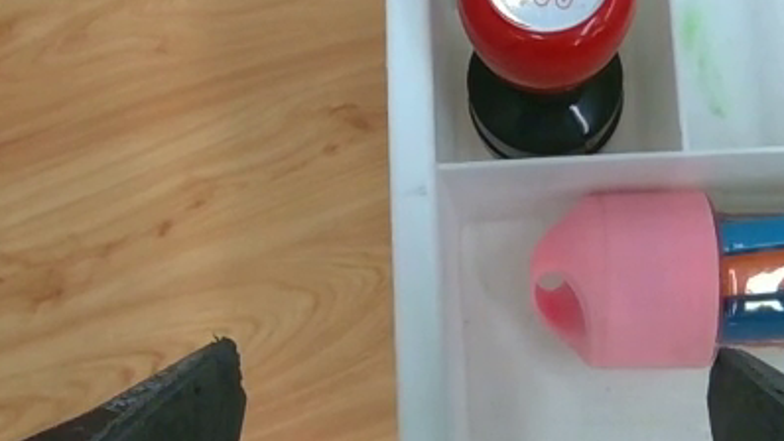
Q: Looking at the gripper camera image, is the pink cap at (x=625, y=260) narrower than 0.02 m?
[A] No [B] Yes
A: [A]
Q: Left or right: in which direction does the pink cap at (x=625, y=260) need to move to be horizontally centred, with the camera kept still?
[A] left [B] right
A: [A]
